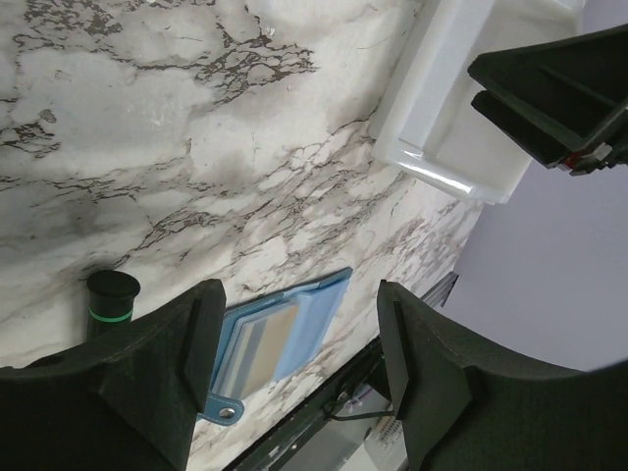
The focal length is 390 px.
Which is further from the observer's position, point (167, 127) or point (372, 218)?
point (372, 218)

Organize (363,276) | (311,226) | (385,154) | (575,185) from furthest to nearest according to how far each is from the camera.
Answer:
(575,185), (363,276), (311,226), (385,154)

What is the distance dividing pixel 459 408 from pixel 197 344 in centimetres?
7.8

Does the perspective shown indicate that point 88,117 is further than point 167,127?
No

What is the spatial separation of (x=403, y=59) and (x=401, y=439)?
1052mm

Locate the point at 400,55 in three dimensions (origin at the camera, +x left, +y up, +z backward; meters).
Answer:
(-0.054, 0.119, -0.247)

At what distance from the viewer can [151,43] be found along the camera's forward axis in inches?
5.07

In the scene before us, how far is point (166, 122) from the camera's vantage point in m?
0.148

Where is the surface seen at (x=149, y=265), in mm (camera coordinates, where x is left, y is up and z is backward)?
(78, -12, -177)

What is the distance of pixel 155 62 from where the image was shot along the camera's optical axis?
0.436 ft

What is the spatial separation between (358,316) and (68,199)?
0.374 meters

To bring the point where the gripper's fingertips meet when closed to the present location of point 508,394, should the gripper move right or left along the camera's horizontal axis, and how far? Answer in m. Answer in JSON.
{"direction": "right", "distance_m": 0.032}

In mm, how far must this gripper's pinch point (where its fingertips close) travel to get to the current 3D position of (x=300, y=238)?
121

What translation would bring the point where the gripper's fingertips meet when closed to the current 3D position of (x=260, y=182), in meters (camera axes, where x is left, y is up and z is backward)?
(0.024, 0.050, -0.057)

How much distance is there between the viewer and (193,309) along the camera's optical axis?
0.113m

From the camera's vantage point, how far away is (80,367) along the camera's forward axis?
6.4 cm

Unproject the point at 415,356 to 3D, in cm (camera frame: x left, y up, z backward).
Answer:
(-2.5, -2.9, -9.7)

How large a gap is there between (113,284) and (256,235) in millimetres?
90

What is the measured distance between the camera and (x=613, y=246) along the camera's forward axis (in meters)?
0.619

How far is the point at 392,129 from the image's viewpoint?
0.738 feet

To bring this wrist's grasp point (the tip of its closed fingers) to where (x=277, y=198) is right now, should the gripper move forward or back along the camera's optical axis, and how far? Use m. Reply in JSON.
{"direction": "forward", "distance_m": 0.076}

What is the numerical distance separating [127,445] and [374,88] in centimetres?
22.9

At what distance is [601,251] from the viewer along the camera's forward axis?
632 millimetres

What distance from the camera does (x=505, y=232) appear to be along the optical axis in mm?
719

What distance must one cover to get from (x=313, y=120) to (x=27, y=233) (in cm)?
14.3

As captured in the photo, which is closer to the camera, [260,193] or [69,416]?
[69,416]

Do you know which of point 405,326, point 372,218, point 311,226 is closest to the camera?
point 405,326
